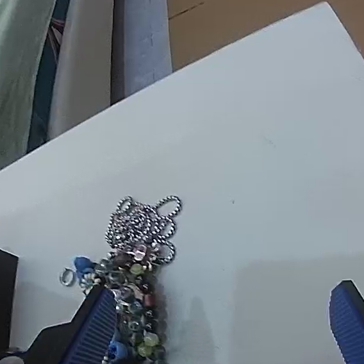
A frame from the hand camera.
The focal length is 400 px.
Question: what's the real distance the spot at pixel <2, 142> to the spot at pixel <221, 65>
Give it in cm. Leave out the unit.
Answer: 39.9

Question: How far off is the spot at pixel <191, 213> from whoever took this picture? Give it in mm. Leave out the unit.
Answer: 243

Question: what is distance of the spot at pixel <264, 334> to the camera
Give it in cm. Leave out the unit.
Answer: 18.8

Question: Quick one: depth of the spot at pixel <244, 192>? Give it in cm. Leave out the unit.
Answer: 22.9

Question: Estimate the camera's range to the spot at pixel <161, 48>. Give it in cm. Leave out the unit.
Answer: 108.8

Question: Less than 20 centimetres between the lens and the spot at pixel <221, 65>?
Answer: No.

